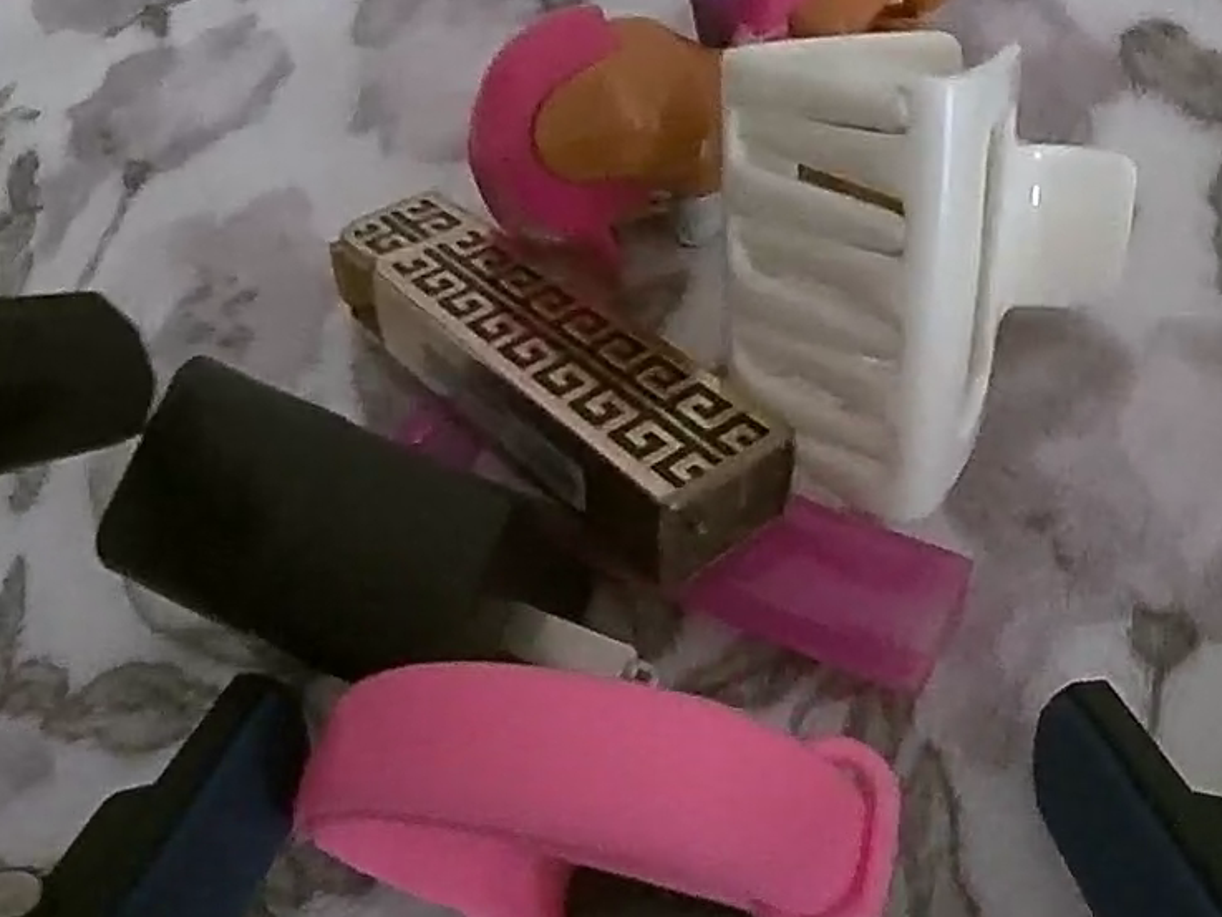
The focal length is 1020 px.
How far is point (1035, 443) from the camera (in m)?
0.132
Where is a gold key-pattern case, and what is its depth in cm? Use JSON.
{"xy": [571, 395], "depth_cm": 12.2}
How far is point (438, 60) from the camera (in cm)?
19.2
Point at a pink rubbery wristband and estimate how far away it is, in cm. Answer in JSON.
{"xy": [604, 834], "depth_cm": 8.4}
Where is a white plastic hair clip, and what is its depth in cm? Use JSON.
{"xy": [869, 262], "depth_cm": 10.3}
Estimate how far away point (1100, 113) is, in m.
0.150
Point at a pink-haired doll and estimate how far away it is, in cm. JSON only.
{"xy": [596, 121], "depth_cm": 12.9}
